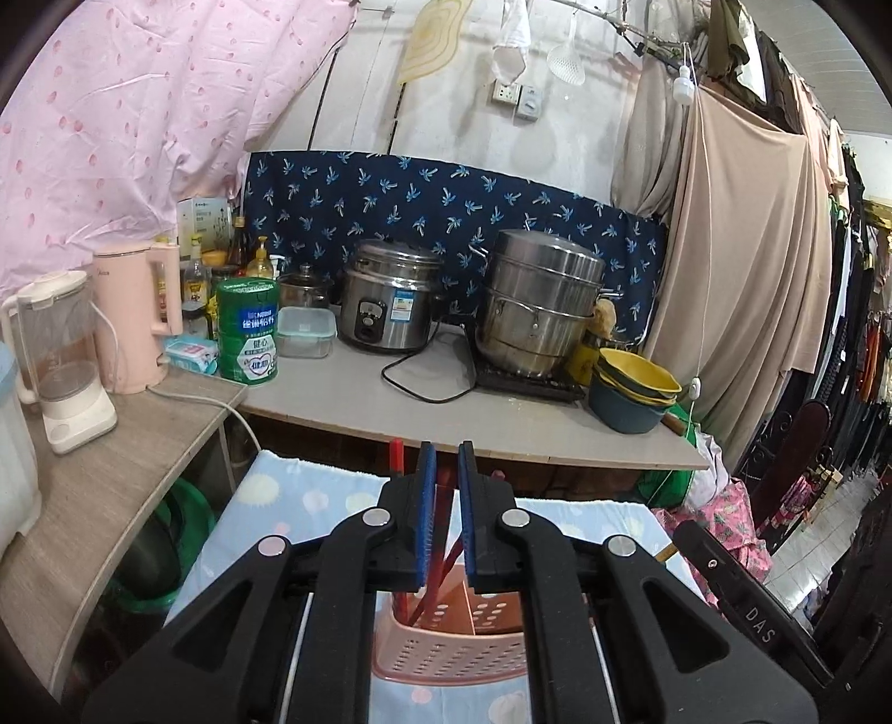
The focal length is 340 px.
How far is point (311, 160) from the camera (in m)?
0.876
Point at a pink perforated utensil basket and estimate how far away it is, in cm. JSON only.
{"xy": [410, 654], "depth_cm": 18.5}
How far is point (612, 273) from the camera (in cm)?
101.0
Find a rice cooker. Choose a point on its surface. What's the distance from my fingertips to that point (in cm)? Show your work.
Where the fingertips would meet: pixel (446, 450), depth ~ 13.1 cm
Rice cooker: pixel (391, 297), depth ~ 77.4 cm
Ahead = object depth - fingertip depth = 77.4 - 13.1 = 64.3 cm
Right of the fingertips ~ -12.7 cm
Down from the fingertips ~ -18.1 cm
Total distance = sqrt(ahead**2 + right**2 + down**2) = sqrt(64.3**2 + (-12.7)**2 + (-18.1)**2) = 68.0 cm
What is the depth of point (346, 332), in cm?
81.8
